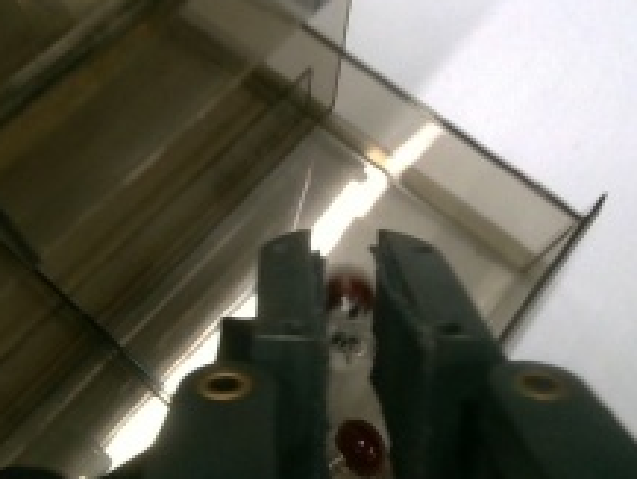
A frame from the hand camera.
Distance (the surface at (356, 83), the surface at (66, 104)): 0.071 metres
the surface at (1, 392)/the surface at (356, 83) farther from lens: the surface at (356, 83)
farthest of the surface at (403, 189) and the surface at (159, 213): the surface at (403, 189)
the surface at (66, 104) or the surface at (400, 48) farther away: the surface at (400, 48)
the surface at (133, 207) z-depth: 0.116 metres
